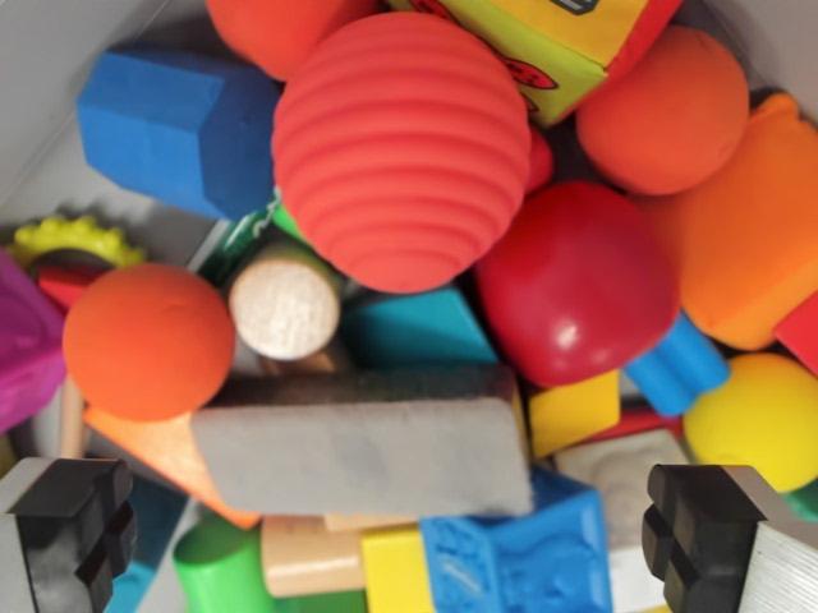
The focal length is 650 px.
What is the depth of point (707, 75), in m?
0.221
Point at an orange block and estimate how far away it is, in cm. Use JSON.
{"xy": [162, 446], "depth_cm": 29.1}
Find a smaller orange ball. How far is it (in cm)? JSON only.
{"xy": [148, 339], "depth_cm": 22.2}
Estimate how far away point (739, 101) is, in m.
0.228
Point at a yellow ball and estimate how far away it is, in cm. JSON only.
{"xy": [757, 422], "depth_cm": 27.0}
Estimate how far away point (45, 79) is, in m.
0.214
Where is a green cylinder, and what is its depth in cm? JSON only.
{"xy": [217, 558], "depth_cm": 29.5}
